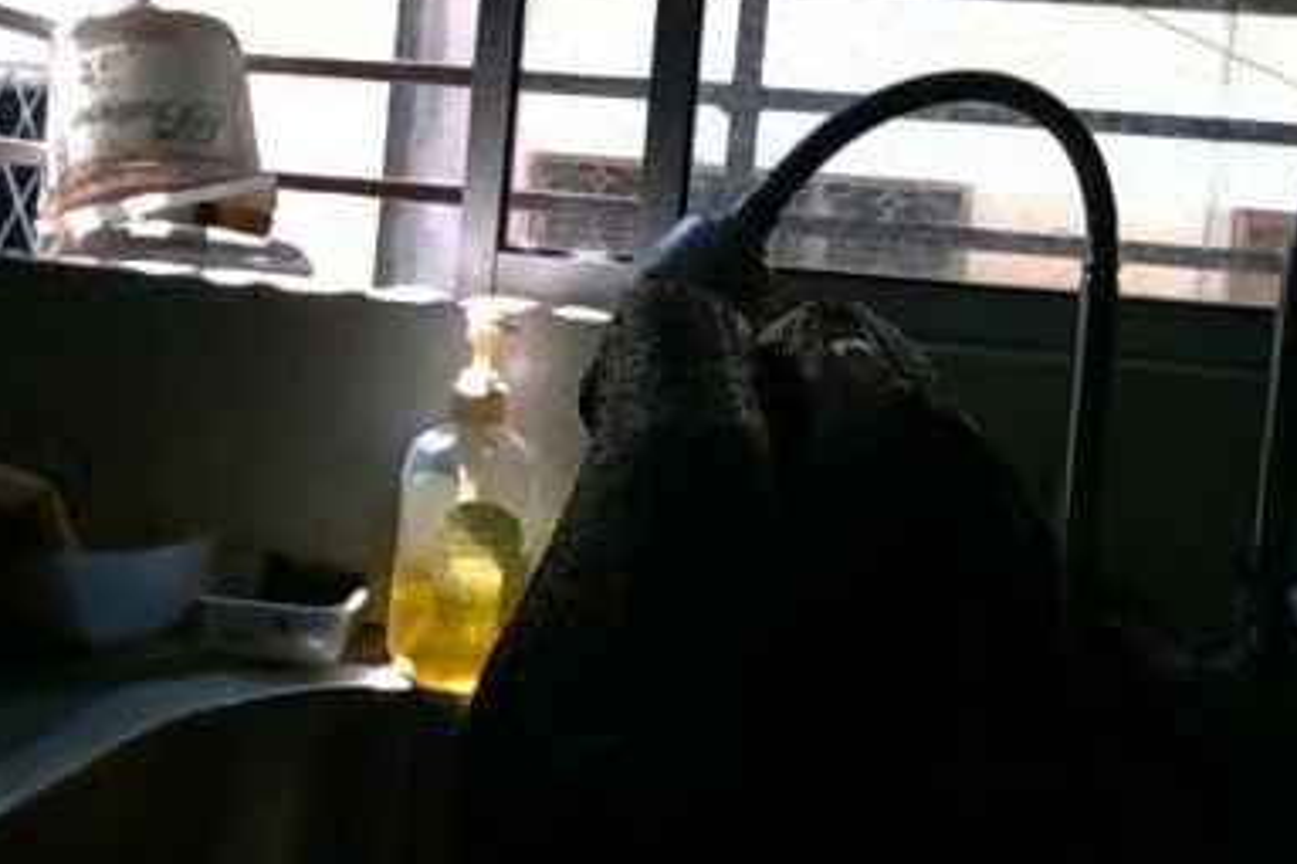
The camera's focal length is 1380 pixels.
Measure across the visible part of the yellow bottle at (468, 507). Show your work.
Actual span ≈ 19.4 cm
Edges: (450, 689), (489, 315)
Apparent span = √((489 − 450)² + (689 − 315)²) = 376 px
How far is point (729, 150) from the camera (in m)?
0.82
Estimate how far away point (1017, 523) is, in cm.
7.3
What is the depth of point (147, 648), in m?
0.67
